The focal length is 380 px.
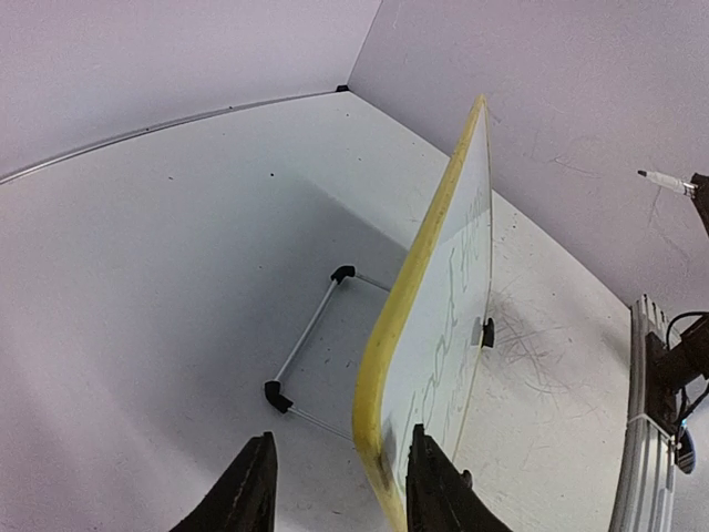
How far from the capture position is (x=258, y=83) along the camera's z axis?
572 mm

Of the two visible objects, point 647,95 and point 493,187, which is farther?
point 493,187

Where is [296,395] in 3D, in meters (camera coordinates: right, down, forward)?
(-0.037, 0.103, 0.272)

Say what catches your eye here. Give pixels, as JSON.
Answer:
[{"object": "whiteboard", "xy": [443, 288]}]

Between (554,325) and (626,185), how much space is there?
0.992 ft

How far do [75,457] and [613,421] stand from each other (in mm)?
536

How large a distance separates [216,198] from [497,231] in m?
0.401

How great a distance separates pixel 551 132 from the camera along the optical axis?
56.3cm

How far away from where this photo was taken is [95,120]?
0.382 m

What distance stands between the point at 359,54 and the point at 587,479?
82.0 cm

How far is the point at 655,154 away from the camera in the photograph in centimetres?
45.9

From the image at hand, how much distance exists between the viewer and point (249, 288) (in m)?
0.324

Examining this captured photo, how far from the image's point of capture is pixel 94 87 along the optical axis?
35.1cm

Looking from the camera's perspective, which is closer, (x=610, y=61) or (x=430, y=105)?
(x=610, y=61)

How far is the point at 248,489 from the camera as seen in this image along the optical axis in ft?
0.223

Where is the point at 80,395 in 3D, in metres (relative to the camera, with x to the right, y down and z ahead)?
(-0.185, 0.095, 0.208)

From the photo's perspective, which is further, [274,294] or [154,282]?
[274,294]

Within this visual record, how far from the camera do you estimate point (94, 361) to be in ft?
0.748
